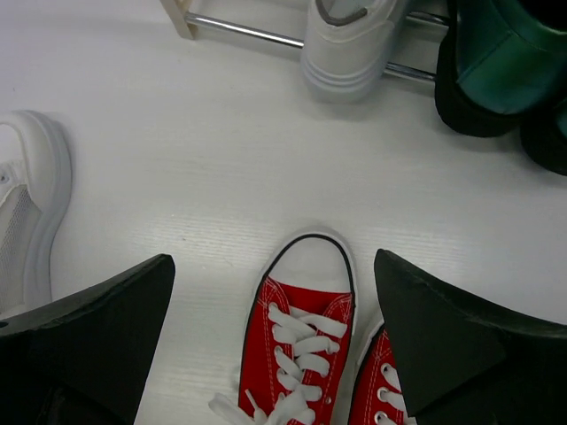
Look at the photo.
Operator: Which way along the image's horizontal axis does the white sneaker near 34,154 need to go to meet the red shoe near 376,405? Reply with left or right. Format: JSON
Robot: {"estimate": "right"}
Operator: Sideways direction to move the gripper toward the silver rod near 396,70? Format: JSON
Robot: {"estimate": "right"}
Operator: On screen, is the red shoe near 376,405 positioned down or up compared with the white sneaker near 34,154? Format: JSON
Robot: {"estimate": "down"}
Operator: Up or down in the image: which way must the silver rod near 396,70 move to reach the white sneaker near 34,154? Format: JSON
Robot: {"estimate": "down"}
